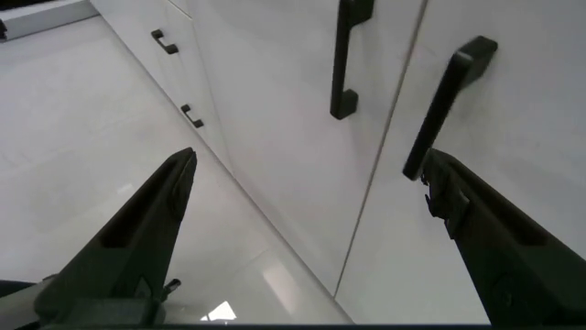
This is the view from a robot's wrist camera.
> The surface at (537, 198) or the surface at (267, 253): which one is farther away from the camera?
A) the surface at (267, 253) B) the surface at (537, 198)
A
> Which of the two, the surface at (40, 115) or the surface at (213, 63), is further from the camera?
A) the surface at (213, 63) B) the surface at (40, 115)
B
> For this image, determine the depth of the surface at (552, 188).
A) 0.30 m B) 0.14 m
B
> Measure how far the surface at (40, 115) and the surface at (213, 63) are from each other.
A) 0.26 m B) 1.08 m C) 0.53 m
B
